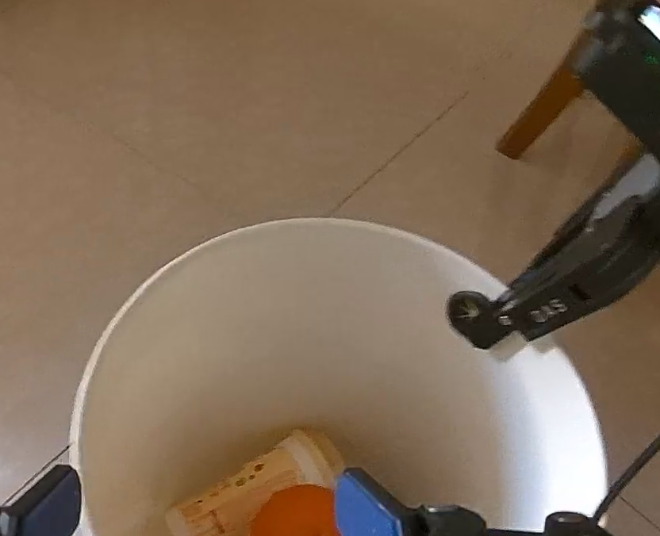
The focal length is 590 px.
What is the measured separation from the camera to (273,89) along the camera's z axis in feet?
2.877

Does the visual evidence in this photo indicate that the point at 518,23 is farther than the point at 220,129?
Yes

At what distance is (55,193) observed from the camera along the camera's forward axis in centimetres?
66.1

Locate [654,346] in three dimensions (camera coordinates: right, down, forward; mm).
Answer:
(459, 94, 729)

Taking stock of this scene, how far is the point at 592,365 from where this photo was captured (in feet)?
2.229

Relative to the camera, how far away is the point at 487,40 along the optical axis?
1.170m

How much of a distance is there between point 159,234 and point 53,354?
19.1cm

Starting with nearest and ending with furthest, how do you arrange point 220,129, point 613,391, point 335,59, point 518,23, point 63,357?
1. point 63,357
2. point 613,391
3. point 220,129
4. point 335,59
5. point 518,23

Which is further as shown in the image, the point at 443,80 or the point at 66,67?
the point at 443,80

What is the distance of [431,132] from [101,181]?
500 mm

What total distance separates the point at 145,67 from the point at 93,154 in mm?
215

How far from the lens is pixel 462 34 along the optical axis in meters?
1.156

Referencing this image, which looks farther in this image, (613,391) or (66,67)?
(66,67)

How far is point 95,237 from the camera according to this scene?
25.06 inches

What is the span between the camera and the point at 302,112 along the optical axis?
0.854 m

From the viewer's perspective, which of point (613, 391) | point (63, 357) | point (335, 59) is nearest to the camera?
point (63, 357)

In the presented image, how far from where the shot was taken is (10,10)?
902 millimetres

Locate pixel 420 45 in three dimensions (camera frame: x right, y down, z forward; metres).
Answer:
(0.187, -0.428, 1.078)

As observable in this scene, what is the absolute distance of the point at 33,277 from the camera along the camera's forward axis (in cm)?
58.5

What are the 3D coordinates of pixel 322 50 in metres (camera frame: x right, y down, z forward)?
(-0.002, -0.378, 0.979)

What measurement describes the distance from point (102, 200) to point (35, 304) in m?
0.164

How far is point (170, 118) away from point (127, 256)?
0.823 feet

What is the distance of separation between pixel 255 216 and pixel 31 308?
11.25 inches
